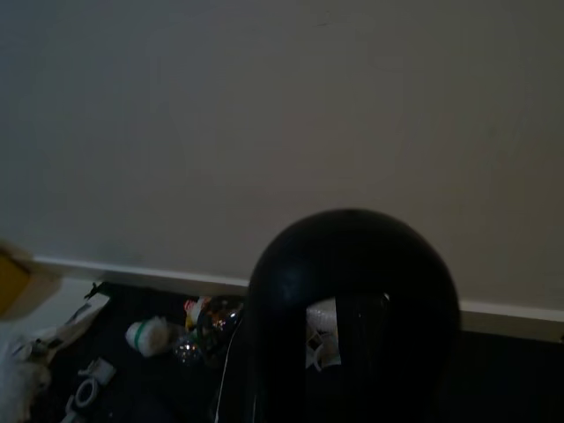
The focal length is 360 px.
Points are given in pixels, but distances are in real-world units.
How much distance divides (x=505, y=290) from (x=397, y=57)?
1.171 ft

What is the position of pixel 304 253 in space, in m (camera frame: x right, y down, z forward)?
(0.007, 0.012, 0.095)

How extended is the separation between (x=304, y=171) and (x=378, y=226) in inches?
12.71

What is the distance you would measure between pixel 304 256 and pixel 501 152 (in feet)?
1.074

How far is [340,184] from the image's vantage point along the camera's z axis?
421 mm

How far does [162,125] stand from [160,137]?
2.1 centimetres

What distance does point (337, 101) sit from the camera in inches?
13.60

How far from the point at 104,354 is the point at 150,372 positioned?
12.3 centimetres

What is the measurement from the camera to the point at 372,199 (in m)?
0.423

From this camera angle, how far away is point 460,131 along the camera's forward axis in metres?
0.334

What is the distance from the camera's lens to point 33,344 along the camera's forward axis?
0.701 meters

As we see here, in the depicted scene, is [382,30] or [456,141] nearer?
[382,30]

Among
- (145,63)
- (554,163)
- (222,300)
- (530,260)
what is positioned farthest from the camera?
(222,300)

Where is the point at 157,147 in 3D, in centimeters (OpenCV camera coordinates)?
(-15.8, -8.1, 46.0)

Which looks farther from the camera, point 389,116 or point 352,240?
point 389,116

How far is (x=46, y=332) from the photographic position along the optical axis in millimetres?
727

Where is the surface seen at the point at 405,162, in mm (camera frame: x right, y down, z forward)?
(134, -50, 374)

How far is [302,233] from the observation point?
103 millimetres

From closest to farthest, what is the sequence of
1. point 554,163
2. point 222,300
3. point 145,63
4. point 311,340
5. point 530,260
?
point 554,163 < point 145,63 < point 530,260 < point 311,340 < point 222,300

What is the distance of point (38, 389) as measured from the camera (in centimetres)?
66.6

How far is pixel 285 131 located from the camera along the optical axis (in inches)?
15.27

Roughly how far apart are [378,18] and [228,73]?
15.0cm
